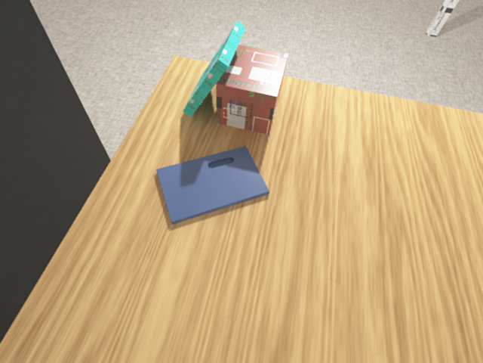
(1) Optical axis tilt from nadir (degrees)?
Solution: ~34 deg
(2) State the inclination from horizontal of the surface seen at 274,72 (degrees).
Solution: ~0 deg
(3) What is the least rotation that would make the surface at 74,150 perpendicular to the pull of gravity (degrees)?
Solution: ~90 deg
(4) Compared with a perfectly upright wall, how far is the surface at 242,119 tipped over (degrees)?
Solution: ~0 deg
